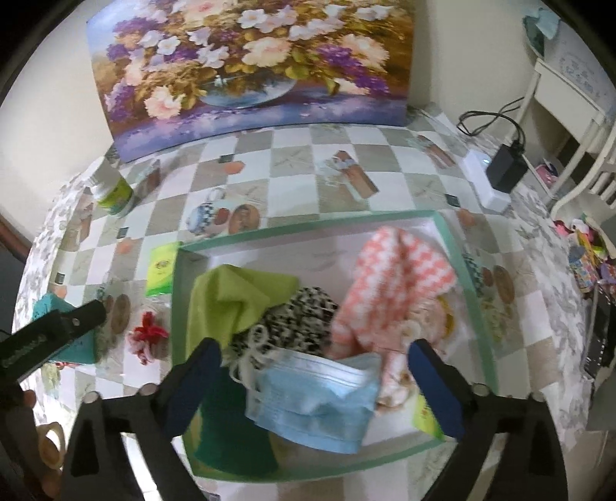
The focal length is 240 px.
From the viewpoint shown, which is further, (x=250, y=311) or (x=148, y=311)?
(x=148, y=311)

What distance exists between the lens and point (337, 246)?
250 millimetres

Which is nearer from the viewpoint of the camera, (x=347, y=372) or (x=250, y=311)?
(x=347, y=372)

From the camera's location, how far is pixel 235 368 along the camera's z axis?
0.560 ft

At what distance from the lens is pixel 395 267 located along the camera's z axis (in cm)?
18.3

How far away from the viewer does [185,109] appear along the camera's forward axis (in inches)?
12.01

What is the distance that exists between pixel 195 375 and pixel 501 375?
29.5 cm

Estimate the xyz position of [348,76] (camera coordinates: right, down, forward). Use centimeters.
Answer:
(6.0, -32.2, 28.9)

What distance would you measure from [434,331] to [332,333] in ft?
0.269

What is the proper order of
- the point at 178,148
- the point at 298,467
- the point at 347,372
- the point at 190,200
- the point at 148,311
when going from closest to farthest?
1. the point at 347,372
2. the point at 298,467
3. the point at 148,311
4. the point at 190,200
5. the point at 178,148

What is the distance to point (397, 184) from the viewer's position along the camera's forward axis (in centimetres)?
29.1

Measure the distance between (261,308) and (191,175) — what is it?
0.879 feet

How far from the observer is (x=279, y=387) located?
138mm

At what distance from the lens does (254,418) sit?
0.474ft

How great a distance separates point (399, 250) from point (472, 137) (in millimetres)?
433

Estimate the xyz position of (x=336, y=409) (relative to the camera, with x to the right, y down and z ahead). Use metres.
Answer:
(0.017, 0.093, 0.141)

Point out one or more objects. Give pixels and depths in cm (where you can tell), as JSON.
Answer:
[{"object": "green cloth", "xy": [239, 293], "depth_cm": 18.4}, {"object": "blue face mask", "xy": [316, 405], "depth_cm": 13.8}, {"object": "pink checked cloth", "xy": [400, 285], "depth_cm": 18.7}, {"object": "tray", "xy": [308, 227], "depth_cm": 23.9}, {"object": "dark green sponge", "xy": [231, 436], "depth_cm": 14.2}, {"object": "power adapter", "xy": [504, 170]}]

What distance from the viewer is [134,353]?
18.6 centimetres
